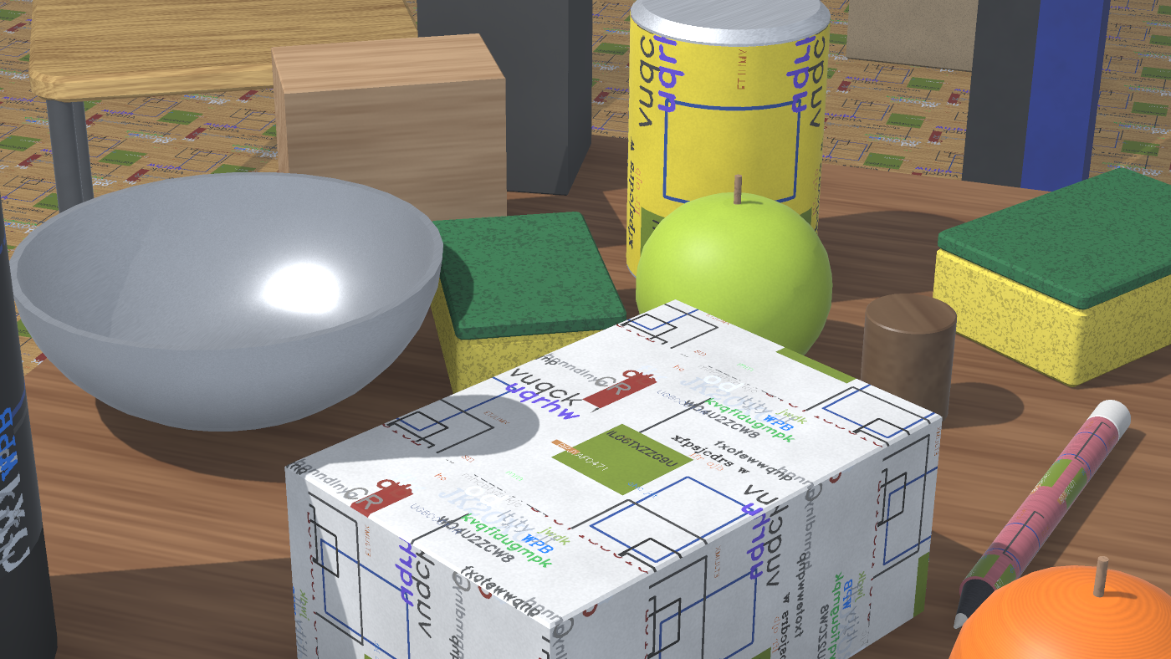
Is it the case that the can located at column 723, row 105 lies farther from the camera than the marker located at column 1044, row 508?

Yep.

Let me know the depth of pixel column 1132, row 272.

729 millimeters.

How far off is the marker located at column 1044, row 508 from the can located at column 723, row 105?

197 millimeters.

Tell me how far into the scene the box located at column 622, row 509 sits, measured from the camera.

528 millimeters.

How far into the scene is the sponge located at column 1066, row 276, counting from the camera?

725 millimeters.

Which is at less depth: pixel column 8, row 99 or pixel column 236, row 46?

Pixel column 236, row 46.

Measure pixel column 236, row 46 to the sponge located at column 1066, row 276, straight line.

1726 millimeters.

